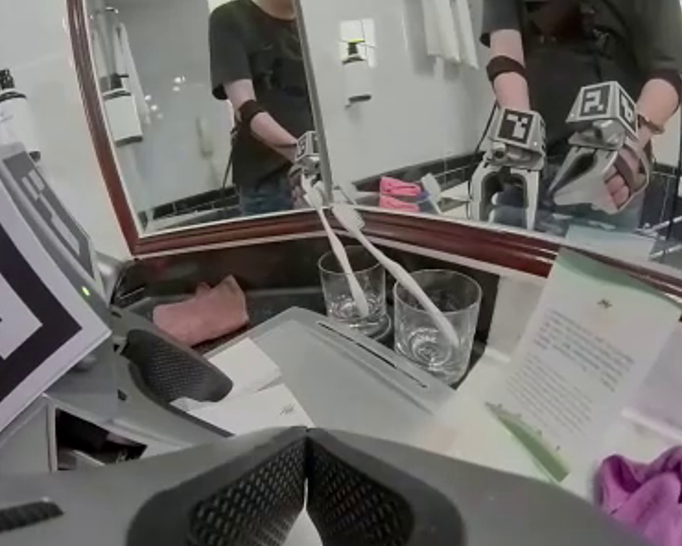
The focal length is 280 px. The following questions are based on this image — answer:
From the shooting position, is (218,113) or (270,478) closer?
(270,478)

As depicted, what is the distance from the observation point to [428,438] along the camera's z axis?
16.5 centimetres

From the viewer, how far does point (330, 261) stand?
0.35m

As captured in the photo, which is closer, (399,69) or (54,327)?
(54,327)

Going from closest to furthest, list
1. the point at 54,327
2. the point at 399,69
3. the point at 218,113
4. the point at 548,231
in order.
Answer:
the point at 54,327, the point at 548,231, the point at 399,69, the point at 218,113

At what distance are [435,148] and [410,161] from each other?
0.21 m

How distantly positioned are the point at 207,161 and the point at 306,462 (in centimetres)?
165.2

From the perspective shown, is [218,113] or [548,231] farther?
[218,113]

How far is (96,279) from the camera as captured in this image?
0.08 metres

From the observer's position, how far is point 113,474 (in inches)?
1.77

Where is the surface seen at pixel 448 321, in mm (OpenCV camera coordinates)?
(101, 45, 253)

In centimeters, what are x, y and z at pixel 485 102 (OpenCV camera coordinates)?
(81.0, -93.3, 133.6)

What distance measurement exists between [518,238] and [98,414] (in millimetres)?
296

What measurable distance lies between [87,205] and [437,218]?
555 millimetres

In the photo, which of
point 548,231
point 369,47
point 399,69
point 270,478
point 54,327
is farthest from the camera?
point 399,69

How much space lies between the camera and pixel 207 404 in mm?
184

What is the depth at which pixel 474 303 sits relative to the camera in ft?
0.79

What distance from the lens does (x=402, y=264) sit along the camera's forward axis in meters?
0.32

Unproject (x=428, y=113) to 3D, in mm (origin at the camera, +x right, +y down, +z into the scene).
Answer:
(358, -633, 1017)

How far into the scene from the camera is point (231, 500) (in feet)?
0.18

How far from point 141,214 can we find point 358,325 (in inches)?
17.12

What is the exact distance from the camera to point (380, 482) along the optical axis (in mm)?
63

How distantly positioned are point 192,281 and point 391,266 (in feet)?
1.27
